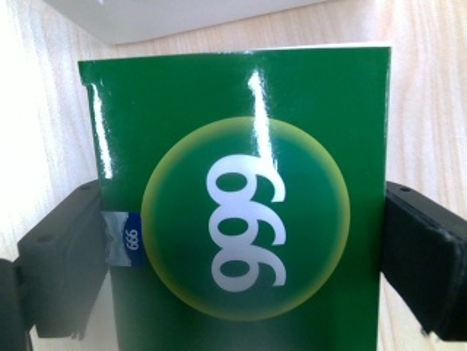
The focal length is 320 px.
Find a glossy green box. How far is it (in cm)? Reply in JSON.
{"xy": [240, 135], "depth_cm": 7.8}
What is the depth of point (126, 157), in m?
0.08
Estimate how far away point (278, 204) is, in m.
0.08
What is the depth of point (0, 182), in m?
0.18
